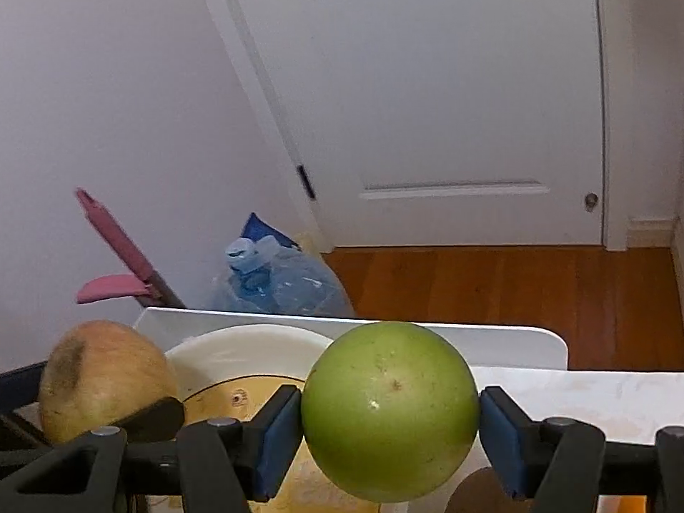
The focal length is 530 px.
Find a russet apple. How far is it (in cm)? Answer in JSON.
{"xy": [108, 378], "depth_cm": 20.2}
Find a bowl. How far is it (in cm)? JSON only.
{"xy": [251, 343], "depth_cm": 31.5}
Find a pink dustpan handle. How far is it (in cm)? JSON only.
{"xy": [120, 242], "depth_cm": 46.6}
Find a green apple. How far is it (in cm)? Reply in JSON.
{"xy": [391, 411], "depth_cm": 12.0}
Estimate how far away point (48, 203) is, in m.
0.73
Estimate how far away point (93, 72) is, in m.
0.79
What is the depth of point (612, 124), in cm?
107.3
